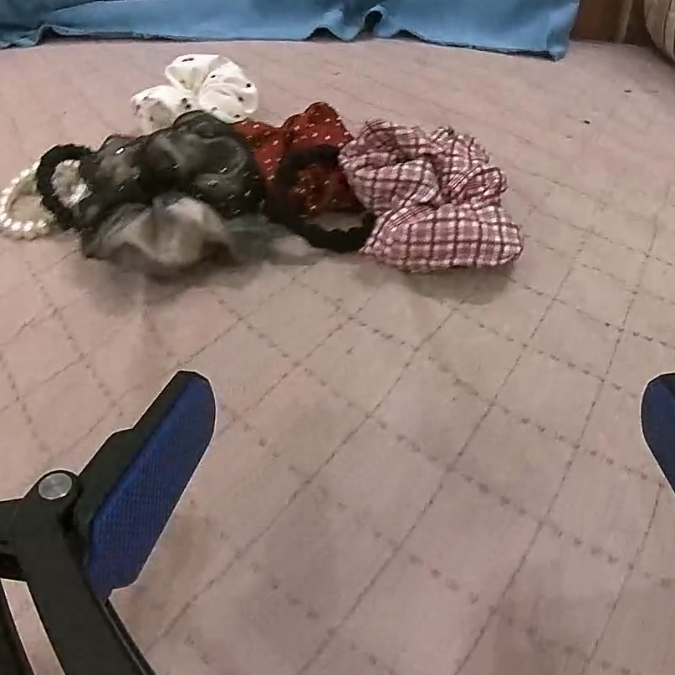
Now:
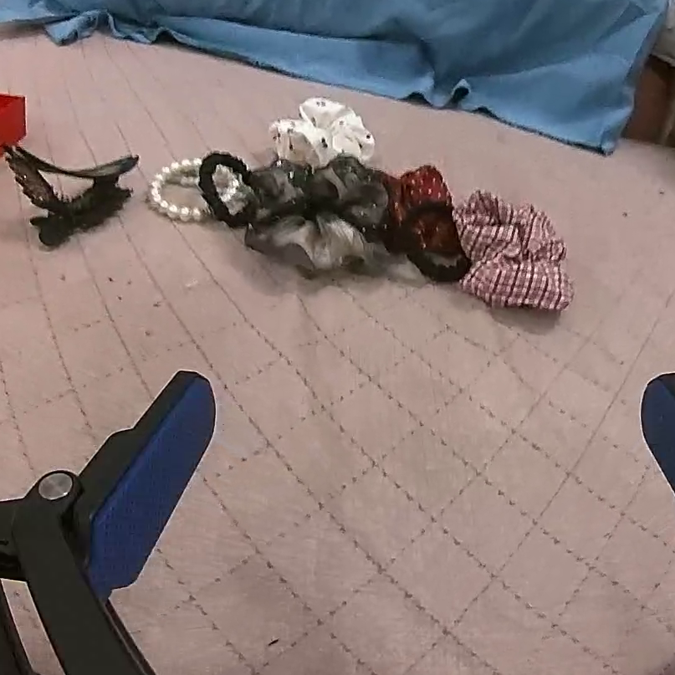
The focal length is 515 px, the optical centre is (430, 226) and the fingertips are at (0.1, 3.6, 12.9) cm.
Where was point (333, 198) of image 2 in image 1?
[173, 170]
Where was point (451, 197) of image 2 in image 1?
[346, 138]
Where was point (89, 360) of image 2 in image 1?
out of view
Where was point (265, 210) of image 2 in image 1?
[94, 206]
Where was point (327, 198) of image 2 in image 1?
[167, 173]
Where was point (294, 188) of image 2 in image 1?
[128, 169]
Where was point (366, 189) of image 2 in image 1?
[212, 149]
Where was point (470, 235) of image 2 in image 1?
[363, 182]
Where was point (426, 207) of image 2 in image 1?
[304, 156]
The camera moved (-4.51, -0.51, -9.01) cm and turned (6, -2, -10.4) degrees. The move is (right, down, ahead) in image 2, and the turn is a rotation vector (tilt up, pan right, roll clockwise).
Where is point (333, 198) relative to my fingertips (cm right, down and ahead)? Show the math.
Match in image 1: (173, 170)
Lens distortion: too large to triangulate
Depth by eye: about 30.3 cm
Right of the camera = (x - centre x) * depth / focal length = (333 - 430) * 30.3 / 515 = -5.7 cm
Down from the camera = (y - centre y) * depth / focal length = (198 - 226) * 30.3 / 515 = -1.6 cm
From the fingertips = (right, down, depth) - fingertips = (-5.7, -1.6, 30.3) - (0.1, 3.6, 12.9) = (-5.8, -5.2, 17.4) cm
Between the fingers? no
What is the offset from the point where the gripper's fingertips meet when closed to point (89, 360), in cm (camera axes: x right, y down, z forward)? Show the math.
Match in image 1: out of view, so can't triangulate
Depth by eye: about 19.6 cm
Right of the camera: about -16.0 cm
Down from the camera: about 6.3 cm
From the fingertips = (right, down, depth) - fingertips = (-16.0, 6.3, 19.6) - (0.1, 3.6, 12.9) = (-16.1, 2.7, 6.7) cm
Between the fingers? no
